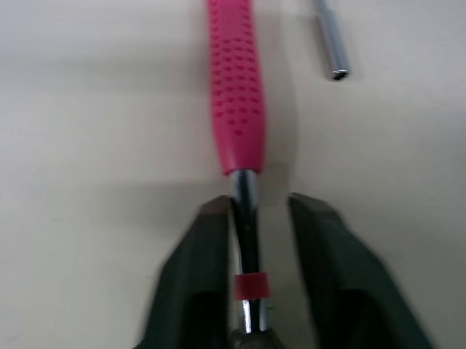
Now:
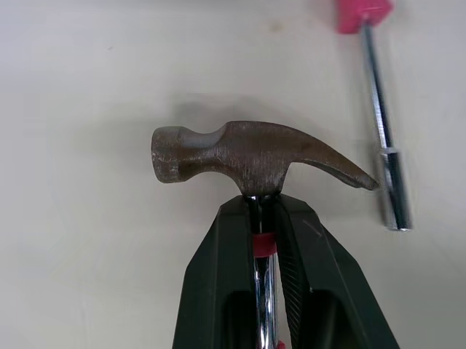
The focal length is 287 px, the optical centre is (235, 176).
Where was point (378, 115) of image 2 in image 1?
out of view
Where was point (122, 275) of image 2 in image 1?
[63, 112]
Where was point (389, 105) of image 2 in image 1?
out of view
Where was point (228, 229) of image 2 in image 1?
on the gripper
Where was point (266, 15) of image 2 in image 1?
out of view
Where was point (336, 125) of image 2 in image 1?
out of view
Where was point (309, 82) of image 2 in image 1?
out of view
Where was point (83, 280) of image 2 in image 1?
[23, 118]
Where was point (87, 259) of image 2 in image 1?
[30, 100]
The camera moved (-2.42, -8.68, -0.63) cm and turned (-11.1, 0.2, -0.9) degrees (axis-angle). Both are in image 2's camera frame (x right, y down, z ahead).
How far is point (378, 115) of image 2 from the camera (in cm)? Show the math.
Match in image 1: out of view, so can't triangulate
Estimated depth ≈ 11.9 cm
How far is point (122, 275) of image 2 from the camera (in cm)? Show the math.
Match in image 1: (63, 112)
Lens distortion: small
Without the rotation = (63, 112) rotated by (11.1, -0.2, 0.9) degrees = (52, 47)
Parallax in y = 47 − 275 = -228 px
Pixels from centre = 47 − 176 = -129 px
Depth = (focal length × move down − pixels from centre × move ahead) ÷ parallax = (287 × (-8.68) − (-129) × (-0.63)) ÷ (-228) = (-2491.16 − 81.27) ÷ (-228) = -2572.43 ÷ (-228) = 11.3 cm
